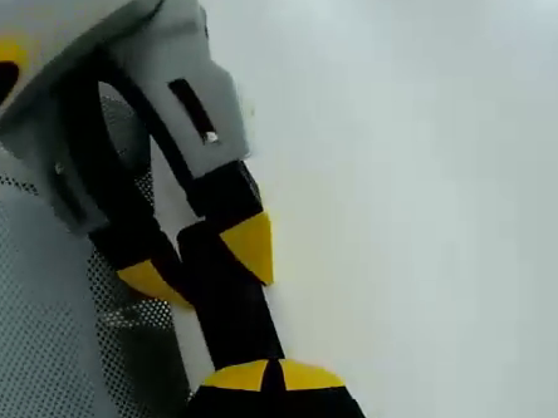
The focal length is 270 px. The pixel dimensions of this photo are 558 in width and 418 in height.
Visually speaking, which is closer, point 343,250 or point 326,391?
point 326,391

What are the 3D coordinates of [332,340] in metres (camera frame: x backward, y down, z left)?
(-0.126, 0.069, -0.029)

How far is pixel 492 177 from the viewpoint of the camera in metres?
0.128

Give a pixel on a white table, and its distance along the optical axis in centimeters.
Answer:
(451, 191), 13.2 centimeters

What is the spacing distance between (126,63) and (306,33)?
170mm

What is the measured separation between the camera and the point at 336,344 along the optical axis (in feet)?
0.410

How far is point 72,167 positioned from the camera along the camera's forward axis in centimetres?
8.0

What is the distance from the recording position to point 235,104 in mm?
84

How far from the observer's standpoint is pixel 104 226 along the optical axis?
0.095m

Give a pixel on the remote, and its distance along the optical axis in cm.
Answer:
(233,316), 13.4 cm

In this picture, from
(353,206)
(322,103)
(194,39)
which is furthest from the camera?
(322,103)

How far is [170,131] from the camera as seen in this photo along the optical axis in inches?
3.23

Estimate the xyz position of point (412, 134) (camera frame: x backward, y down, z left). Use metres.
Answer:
(-0.145, -0.048, -0.082)

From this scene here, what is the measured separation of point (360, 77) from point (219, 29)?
5.76 inches

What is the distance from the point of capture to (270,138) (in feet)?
0.536

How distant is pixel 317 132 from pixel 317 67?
5.8cm

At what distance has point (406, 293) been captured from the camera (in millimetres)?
124

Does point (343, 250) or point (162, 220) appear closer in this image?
point (343, 250)

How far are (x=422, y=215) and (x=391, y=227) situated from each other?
21mm
